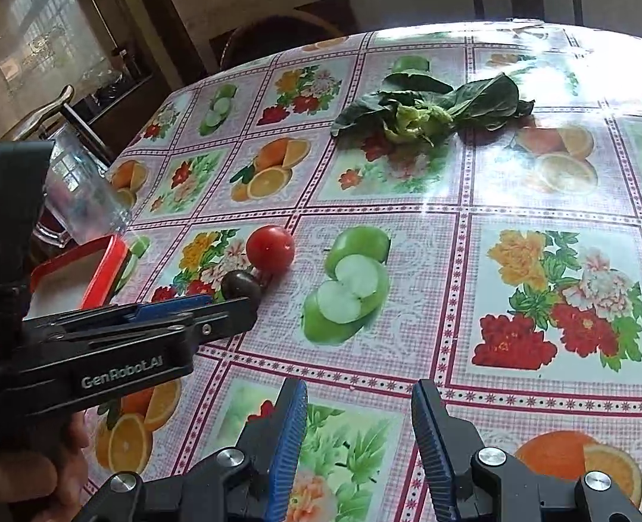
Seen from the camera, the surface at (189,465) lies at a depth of 17.0 cm.
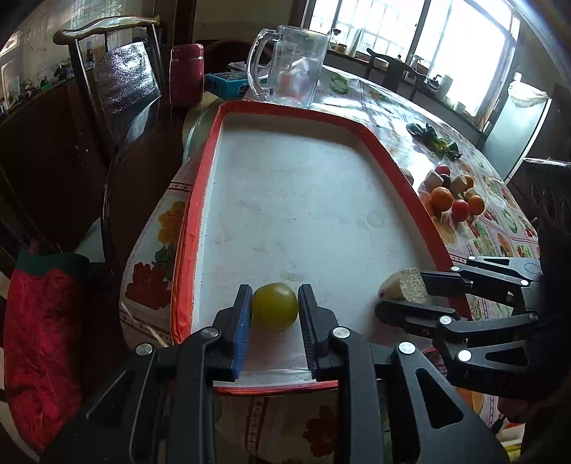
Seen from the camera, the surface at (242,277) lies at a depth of 14.0 cm.
